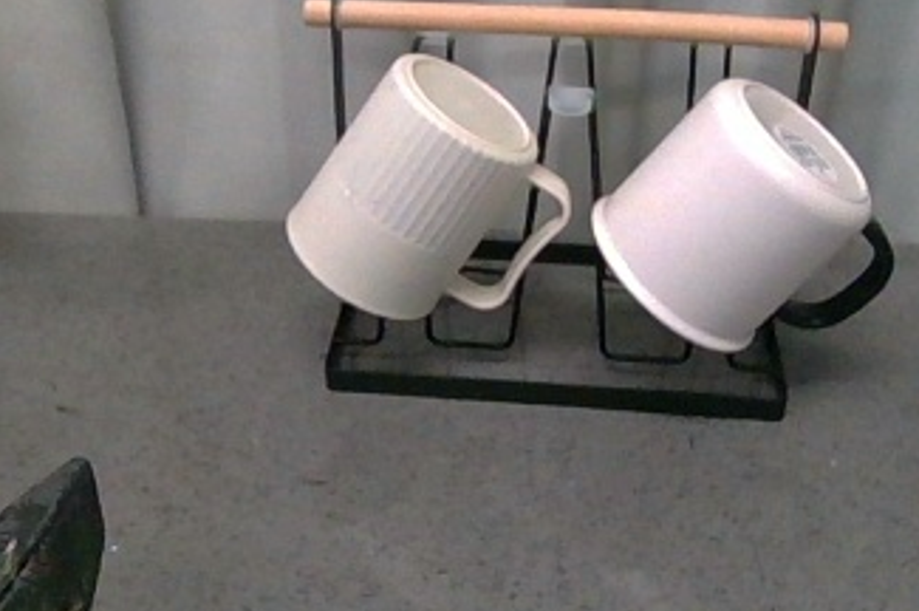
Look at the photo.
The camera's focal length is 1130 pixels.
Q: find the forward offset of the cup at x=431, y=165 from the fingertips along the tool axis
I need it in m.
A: Close to 0.348 meters.
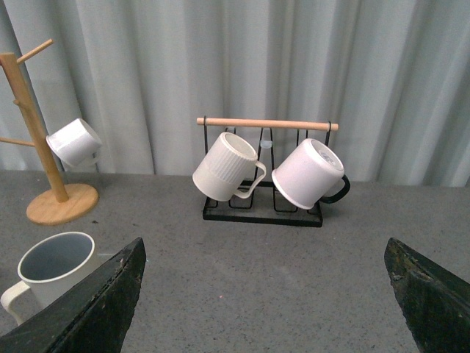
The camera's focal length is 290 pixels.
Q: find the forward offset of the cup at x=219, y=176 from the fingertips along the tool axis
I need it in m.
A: Close to 0.347 meters.
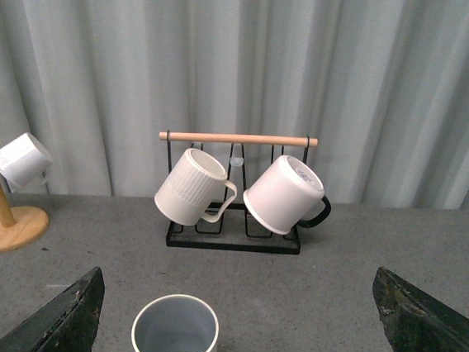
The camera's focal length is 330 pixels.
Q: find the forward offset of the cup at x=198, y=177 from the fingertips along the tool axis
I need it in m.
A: Close to 0.350 meters.
